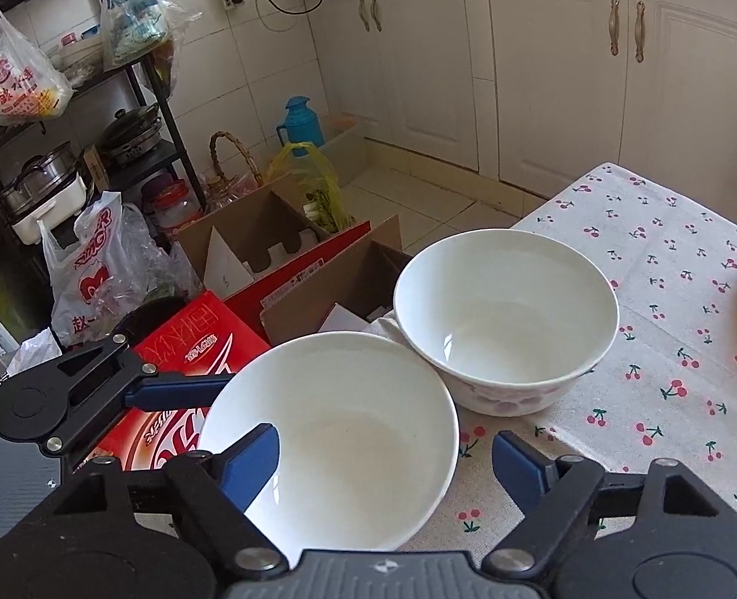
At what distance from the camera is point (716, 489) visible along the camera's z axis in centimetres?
15.2

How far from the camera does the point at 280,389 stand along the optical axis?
181 millimetres

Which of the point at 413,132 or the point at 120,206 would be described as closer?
the point at 120,206

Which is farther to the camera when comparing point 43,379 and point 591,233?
point 591,233

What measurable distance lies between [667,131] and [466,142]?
650mm

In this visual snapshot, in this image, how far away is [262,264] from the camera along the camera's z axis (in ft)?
3.378

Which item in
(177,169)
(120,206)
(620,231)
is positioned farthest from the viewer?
(177,169)

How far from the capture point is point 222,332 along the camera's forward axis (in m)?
0.509

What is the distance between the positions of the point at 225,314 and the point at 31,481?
16.63 inches

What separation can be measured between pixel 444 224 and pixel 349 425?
121.4 cm

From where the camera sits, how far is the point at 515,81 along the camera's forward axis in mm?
992

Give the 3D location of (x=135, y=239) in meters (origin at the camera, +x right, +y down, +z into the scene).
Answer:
(-0.576, -0.157, 0.956)

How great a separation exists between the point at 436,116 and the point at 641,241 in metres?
1.146

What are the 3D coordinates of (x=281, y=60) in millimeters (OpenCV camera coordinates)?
(-339, -929, 1469)

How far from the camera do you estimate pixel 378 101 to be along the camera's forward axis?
146.9 cm

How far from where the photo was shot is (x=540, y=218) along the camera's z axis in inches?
13.06

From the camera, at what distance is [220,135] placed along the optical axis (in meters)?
1.309

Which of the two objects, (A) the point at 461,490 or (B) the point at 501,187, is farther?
(B) the point at 501,187

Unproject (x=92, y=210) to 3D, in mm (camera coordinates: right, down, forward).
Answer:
(-637, -218, 841)

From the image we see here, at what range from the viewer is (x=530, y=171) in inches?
44.91

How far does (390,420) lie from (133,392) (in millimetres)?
117

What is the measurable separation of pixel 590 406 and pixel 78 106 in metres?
1.564

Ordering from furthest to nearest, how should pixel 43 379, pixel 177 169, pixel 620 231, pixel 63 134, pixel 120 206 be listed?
pixel 177 169 → pixel 63 134 → pixel 120 206 → pixel 620 231 → pixel 43 379
